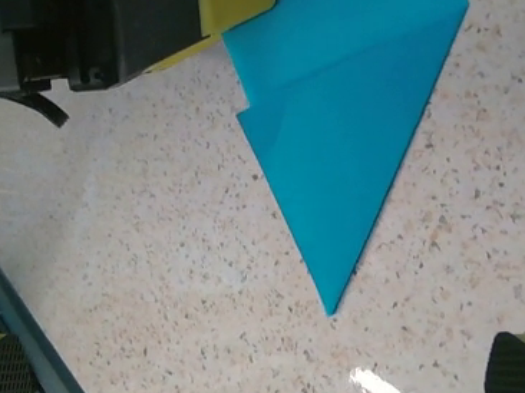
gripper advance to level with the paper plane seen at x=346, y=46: 156 mm
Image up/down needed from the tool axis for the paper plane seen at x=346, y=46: up
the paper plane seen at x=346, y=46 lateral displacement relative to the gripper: right: 37 mm
